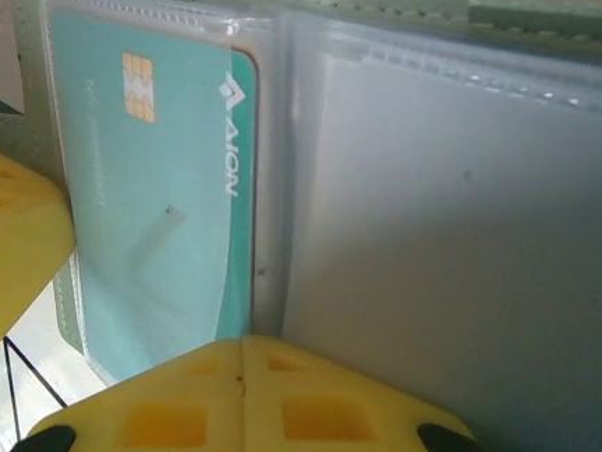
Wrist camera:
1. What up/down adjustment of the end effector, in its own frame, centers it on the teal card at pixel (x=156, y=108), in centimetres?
4.0 centimetres up
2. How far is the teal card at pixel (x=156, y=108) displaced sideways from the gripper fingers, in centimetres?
1.4 centimetres to the left
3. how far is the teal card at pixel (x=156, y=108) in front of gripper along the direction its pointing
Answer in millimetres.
About 16 millimetres
